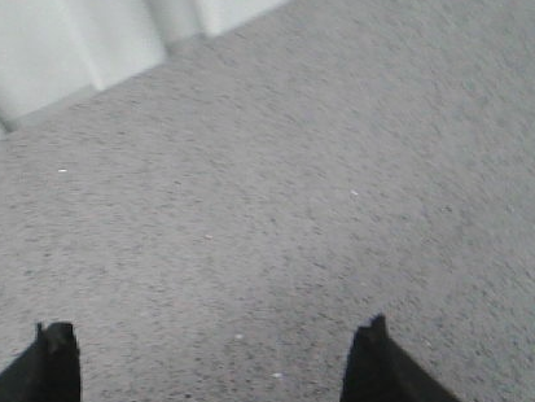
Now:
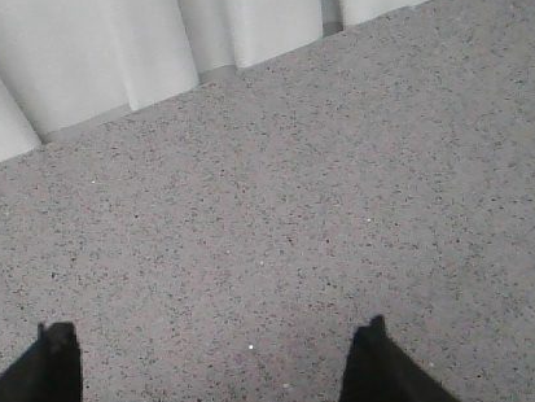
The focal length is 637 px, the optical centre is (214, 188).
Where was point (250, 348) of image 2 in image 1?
[238, 337]
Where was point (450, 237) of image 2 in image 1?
[440, 206]
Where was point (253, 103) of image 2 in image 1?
[226, 73]
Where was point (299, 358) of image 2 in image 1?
[290, 345]
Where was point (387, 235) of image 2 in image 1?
[374, 207]
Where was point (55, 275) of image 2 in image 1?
[28, 273]
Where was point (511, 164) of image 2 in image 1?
[500, 121]
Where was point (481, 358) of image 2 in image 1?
[477, 332]
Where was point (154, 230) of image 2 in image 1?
[130, 218]
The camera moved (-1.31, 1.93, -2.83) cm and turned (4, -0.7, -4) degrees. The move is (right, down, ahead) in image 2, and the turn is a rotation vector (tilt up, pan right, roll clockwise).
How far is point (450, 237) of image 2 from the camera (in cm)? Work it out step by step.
Match in image 1: (440, 206)
Lens distortion: small
Without the rotation = (440, 206) rotated by (-4, 0.7, 4) degrees = (447, 267)
Shift in y = 267 - 237 = 30 px
Pixels from centre = 267 - 188 = 79 px
Depth = (focal length * move down - pixels from centre * move ahead) / shift = (637 * 1.93 - 79 * (-2.83)) / 30 = (1229.41 - (-223.57)) / 30 = 1452.98 / 30 = 48.4 cm
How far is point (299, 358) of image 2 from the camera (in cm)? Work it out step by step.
Match in image 1: (290, 345)
Lens distortion: small
Without the rotation = (290, 345) rotated by (-4, 0.7, 4) degrees = (287, 399)
Shift in y = 399 - 358 = 41 px
Pixels from centre = 399 - 188 = 211 px
Depth = (focal length * move down - pixels from centre * move ahead) / shift = (637 * 1.93 - 211 * (-2.83)) / 41 = (1229.41 - (-597.13)) / 41 = 1826.54 / 41 = 44.5 cm
